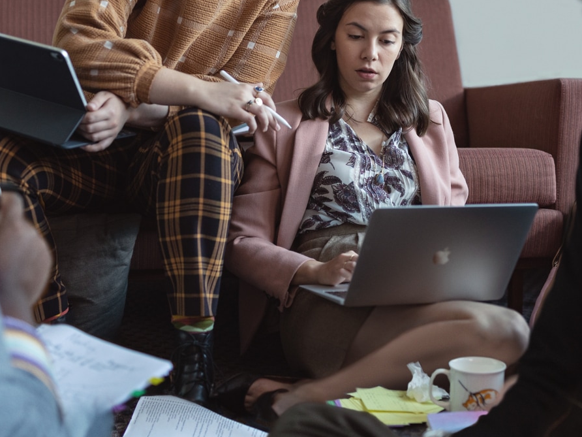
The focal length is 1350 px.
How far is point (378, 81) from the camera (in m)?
2.623
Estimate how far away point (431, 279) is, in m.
2.324
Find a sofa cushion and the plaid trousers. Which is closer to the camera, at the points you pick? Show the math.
Sofa cushion: at (509, 176), depth ≈ 291.5 cm
Plaid trousers: at (124, 181), depth ≈ 256.4 cm
Depths: 256.4 < 291.5
Closer to the camera: plaid trousers
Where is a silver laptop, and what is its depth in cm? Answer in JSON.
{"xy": [434, 256], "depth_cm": 228.3}
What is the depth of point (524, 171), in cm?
292.4
